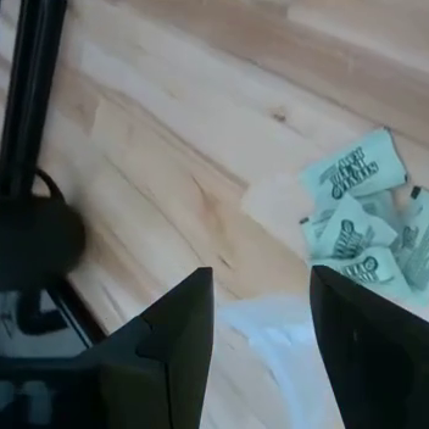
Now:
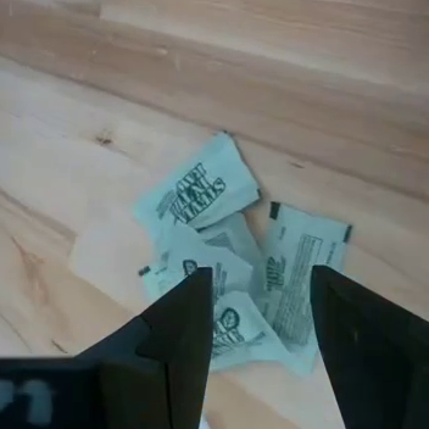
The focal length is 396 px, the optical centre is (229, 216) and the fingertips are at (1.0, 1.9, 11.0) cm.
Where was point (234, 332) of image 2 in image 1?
[372, 273]
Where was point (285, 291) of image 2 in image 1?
[414, 251]
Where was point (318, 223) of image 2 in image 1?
out of view
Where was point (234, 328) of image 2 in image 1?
[373, 270]
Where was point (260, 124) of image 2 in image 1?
[415, 126]
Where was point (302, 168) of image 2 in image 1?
out of view
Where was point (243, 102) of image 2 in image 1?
[403, 106]
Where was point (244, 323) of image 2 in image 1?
[381, 268]
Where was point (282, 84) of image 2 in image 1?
out of view
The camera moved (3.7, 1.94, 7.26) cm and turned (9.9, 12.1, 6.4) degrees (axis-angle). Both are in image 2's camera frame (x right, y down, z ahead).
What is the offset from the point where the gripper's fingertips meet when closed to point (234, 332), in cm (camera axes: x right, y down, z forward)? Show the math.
In image 1: (372, 273)
Lens distortion: small
Without the rotation = (372, 273) rotated by (-9.9, -12.1, -6.4) degrees = (295, 329)
Parallax in x = 295 - 234 = 61 px
Pixels from centre = 295 - 229 = 66 px
Depth = (focal length * move right - pixels from centre * move ahead) / parallax = (396 * 3.7 - 66 * 7.26) / 61 = (1465.2 - 479.16) / 61 = 986.04 / 61 = 16.2 cm
Right of the camera = (x - centre x) * depth / focal length = (234 - 229) * 16.2 / 396 = 0.2 cm
Down from the camera = (y - centre y) * depth / focal length = (332 - 216) * 16.2 / 396 = 4.7 cm
From the fingertips = (right, down, depth) - fingertips = (0.2, 4.7, 16.2) - (1.0, 1.9, 11.0) = (-0.8, 2.8, 5.2) cm
Is that point where the fingertips would close? no
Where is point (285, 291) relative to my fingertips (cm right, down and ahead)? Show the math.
In image 1: (414, 251)
Lens distortion: small
Without the rotation = (414, 251) rotated by (-9.9, -12.1, -6.4) degrees = (330, 301)
Parallax in x = 330 - 285 = 45 px
Pixels from centre = 330 - 229 = 101 px
Depth = (focal length * move right - pixels from centre * move ahead) / parallax = (396 * 3.7 - 101 * 7.26) / 45 = (1465.2 - 733.26) / 45 = 731.94 / 45 = 16.3 cm
Right of the camera = (x - centre x) * depth / focal length = (285 - 229) * 16.3 / 396 = 2.3 cm
Down from the camera = (y - centre y) * depth / focal length = (291 - 216) * 16.3 / 396 = 3.1 cm
From the fingertips = (right, down, depth) - fingertips = (2.3, 3.1, 16.3) - (1.0, 1.9, 11.0) = (1.3, 1.2, 5.3) cm
Is that point where the fingertips would close? no
